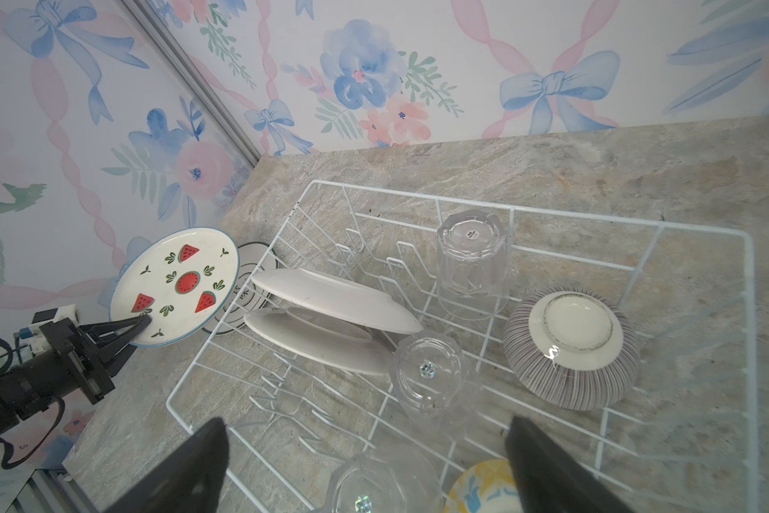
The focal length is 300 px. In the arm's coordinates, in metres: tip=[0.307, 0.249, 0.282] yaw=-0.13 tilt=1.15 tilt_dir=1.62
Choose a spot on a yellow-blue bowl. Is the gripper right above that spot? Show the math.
Yellow-blue bowl: at (475, 499)
Spot straight below the gripper: (456, 479)
Offset right in the image ~ 0.016 m
Offset up in the image ~ -0.014 m
Image right, in the arm's axes = (cos(yaw), sin(yaw)) = (cos(-0.13), sin(-0.13)) = (0.992, -0.130)
Image up, in the arm's axes = (-sin(yaw), cos(yaw)) = (0.130, 0.992)
Move = offset right * image right + offset up * image up = 0.016 * (0.992, -0.130) + (-0.014) * (0.130, 0.992) = (0.014, -0.016) m
New position = tip + move = (0.307, 0.249) + (0.014, -0.016) = (0.321, 0.233) m
Length of the move = sqrt(0.014**2 + (-0.016)**2) = 0.021 m
Lined up (within 0.02 m)? 0.021 >= 0.02, so no
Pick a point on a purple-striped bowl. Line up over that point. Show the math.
Purple-striped bowl: at (571, 343)
Spot straight below the gripper: (456, 479)
Offset right in the image ~ 0.116 m
Offset up in the image ~ 0.083 m
Image right, in the arm's axes = (cos(yaw), sin(yaw)) = (cos(-0.13), sin(-0.13)) = (0.992, -0.130)
Image up, in the arm's axes = (-sin(yaw), cos(yaw)) = (0.130, 0.992)
Move = offset right * image right + offset up * image up = 0.116 * (0.992, -0.130) + 0.083 * (0.130, 0.992) = (0.126, 0.067) m
New position = tip + move = (0.307, 0.249) + (0.126, 0.067) = (0.433, 0.316) m
Length of the move = sqrt(0.126**2 + 0.067**2) = 0.143 m
Lined up to begin with (within 0.02 m)? 0.143 >= 0.02, so no
